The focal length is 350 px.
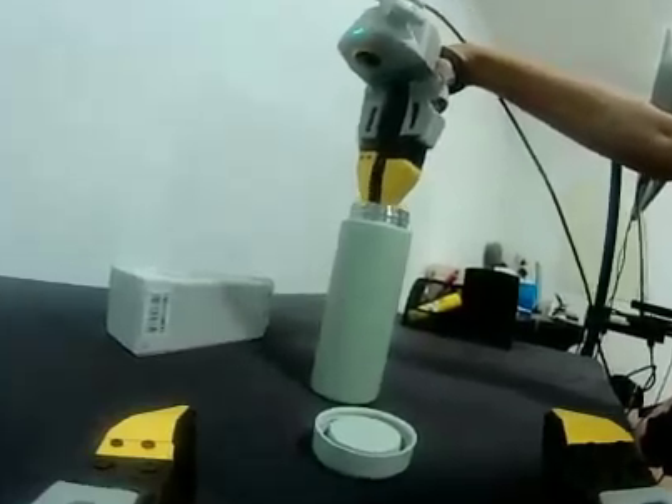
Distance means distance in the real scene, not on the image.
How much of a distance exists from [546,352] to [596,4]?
1993mm

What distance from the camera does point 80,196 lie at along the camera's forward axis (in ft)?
1.42

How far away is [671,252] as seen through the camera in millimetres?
1500

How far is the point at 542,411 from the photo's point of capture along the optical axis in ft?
0.94

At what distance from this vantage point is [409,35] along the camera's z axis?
0.24 m

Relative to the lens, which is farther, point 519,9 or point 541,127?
point 541,127

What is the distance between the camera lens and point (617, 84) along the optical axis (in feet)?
5.63

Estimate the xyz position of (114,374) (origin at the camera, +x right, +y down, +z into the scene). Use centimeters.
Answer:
(-16.9, 9.0, 21.8)

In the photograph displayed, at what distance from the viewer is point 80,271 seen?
1.470 feet

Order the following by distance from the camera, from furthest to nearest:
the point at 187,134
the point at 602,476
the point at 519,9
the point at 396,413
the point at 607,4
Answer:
1. the point at 519,9
2. the point at 607,4
3. the point at 187,134
4. the point at 396,413
5. the point at 602,476

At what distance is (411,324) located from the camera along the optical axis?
0.69m

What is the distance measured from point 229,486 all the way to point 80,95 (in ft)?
1.79

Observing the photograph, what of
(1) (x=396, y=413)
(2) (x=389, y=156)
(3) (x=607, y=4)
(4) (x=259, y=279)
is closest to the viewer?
(1) (x=396, y=413)

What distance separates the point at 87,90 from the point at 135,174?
0.542 feet

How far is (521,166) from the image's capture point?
2174 mm

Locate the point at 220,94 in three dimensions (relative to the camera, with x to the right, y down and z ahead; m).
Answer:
(-0.220, -0.294, 0.597)

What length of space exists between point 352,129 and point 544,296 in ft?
6.06

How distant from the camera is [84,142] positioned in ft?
1.38

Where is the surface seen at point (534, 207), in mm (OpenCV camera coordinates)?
(1327, -305, 2108)

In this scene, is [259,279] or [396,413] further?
[259,279]

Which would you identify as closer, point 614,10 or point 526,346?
point 526,346

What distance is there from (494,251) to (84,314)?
2267mm

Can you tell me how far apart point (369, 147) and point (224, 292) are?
0.20m
